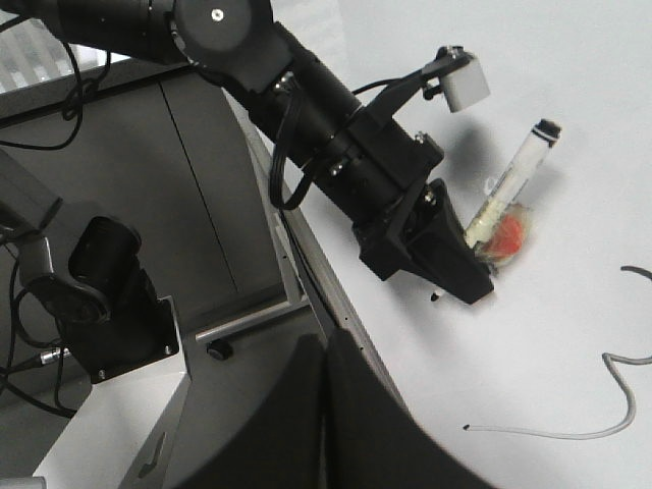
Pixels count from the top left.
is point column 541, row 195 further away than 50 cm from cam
No
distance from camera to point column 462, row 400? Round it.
34 cm
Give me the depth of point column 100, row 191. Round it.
97 cm
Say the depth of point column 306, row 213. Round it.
50 cm
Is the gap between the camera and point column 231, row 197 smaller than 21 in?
No
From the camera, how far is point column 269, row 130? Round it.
31 cm
